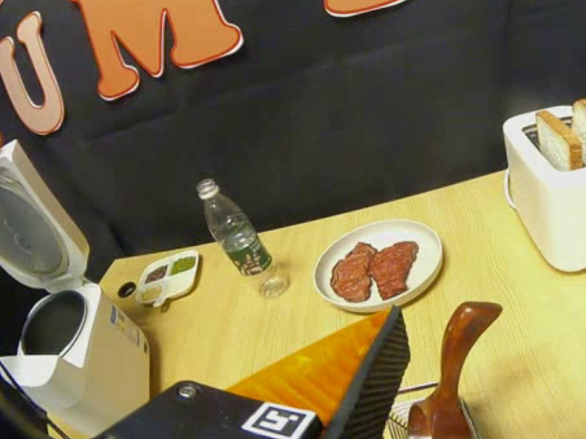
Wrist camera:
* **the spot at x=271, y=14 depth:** 63.4 cm
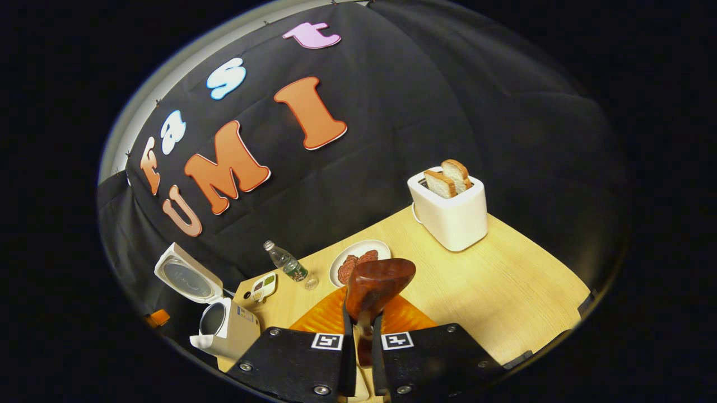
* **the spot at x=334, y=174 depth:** 62.0 cm
